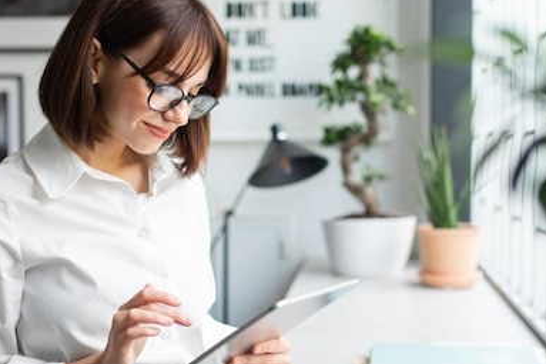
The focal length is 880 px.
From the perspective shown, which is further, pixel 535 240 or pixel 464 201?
pixel 464 201

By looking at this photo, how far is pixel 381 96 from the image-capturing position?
9.96 feet

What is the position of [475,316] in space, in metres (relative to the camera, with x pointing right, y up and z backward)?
(0.53, -0.35, -2.26)

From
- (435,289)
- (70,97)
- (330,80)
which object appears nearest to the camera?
(70,97)

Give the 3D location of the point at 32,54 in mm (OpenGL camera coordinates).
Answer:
(-974, 513, -3590)

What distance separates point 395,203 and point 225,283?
794 mm

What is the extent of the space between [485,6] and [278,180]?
3.47ft

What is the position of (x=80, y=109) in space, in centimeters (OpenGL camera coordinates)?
(-29, 11, -135)

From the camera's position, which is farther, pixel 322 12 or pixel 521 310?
pixel 322 12

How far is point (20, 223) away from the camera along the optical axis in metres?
1.30

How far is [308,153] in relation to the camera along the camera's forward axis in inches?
114

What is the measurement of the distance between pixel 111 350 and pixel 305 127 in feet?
7.93

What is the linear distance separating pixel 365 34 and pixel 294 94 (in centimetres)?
54

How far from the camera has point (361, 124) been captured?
319cm

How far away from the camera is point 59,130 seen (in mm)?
1369

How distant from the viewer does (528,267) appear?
260cm

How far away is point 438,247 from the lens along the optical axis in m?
2.63

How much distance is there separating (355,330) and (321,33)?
1.66 meters

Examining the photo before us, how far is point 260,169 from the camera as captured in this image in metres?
2.85

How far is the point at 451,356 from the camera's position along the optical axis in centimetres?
176

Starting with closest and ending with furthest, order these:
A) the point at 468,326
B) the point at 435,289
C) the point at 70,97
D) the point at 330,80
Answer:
the point at 70,97 → the point at 468,326 → the point at 435,289 → the point at 330,80

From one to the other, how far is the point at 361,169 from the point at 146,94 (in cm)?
221
